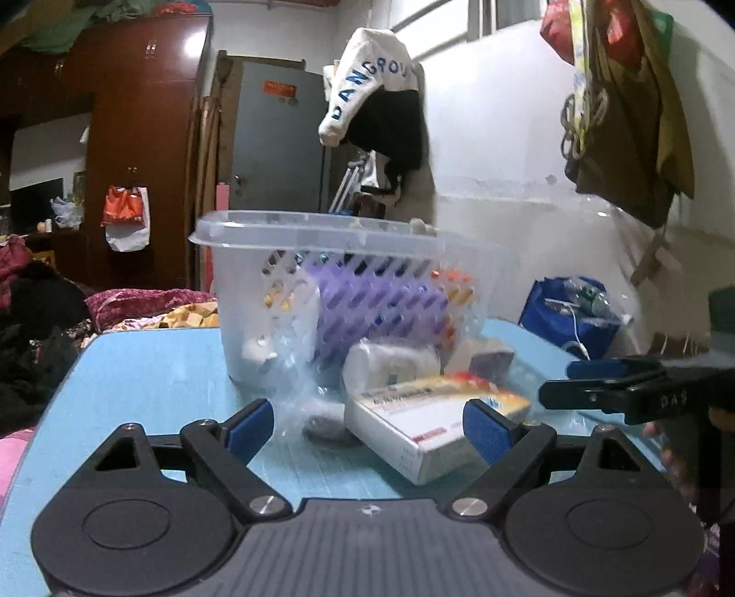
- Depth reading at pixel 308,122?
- approx. 237.7 cm
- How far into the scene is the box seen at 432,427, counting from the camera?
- approx. 17.5 cm
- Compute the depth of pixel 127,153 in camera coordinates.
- approx. 163.0 cm
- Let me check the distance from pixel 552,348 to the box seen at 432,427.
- approx. 34.5 cm
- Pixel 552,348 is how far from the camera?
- approx. 43.5 cm
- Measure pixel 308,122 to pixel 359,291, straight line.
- approx. 269.9 cm
